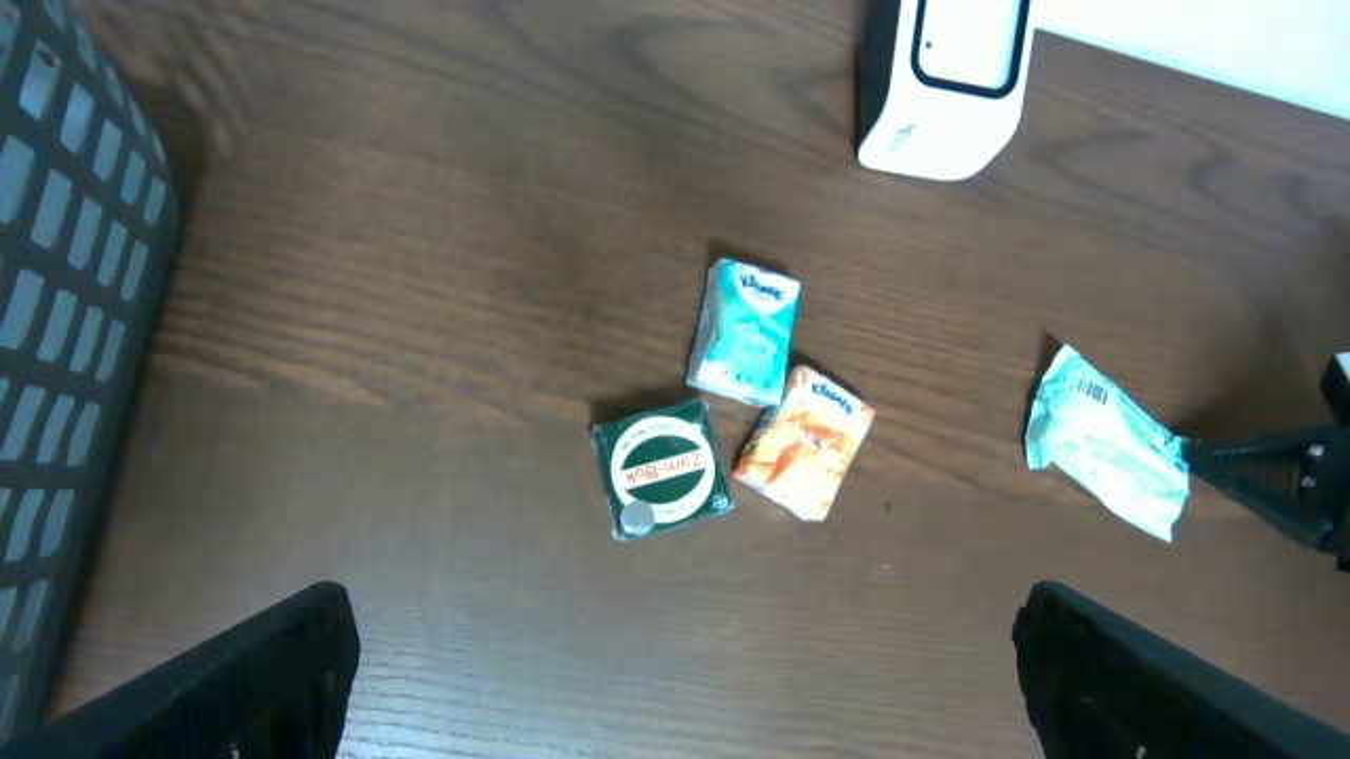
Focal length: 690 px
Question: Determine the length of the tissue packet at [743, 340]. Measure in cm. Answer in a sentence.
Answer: The true length of the tissue packet at [743, 340], not its pixel size, is 7.6 centimeters.

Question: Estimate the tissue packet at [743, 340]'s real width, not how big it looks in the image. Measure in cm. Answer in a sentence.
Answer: The tissue packet at [743, 340] measures 5.2 centimeters across.

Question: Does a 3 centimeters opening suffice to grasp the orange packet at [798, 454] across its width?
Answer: No

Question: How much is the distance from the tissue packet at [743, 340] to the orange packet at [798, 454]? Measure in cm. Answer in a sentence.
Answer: In the real scene, the tissue packet at [743, 340] and the orange packet at [798, 454] are separated by 6.9 centimeters, point to point.

